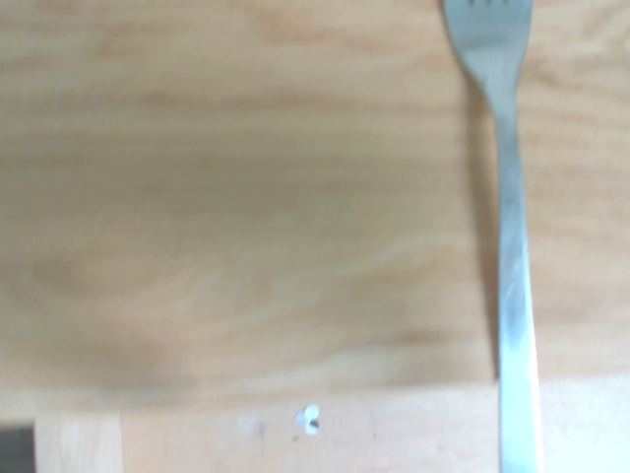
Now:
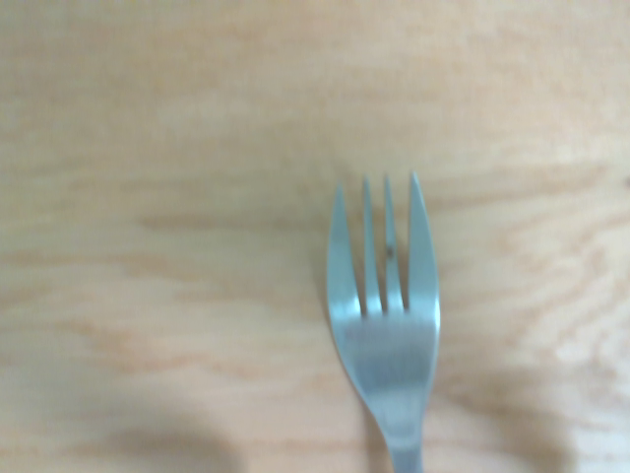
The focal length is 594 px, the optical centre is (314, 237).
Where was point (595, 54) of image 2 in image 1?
out of view
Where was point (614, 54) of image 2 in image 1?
out of view
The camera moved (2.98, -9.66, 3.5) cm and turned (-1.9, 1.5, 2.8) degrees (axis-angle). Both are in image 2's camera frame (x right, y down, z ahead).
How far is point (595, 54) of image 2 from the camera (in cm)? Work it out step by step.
Same point in image 1: out of view, so can't triangulate
Depth by eye ~ 18.2 cm
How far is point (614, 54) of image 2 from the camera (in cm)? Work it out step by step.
Same point in image 1: out of view, so can't triangulate
Depth by eye ~ 18.2 cm
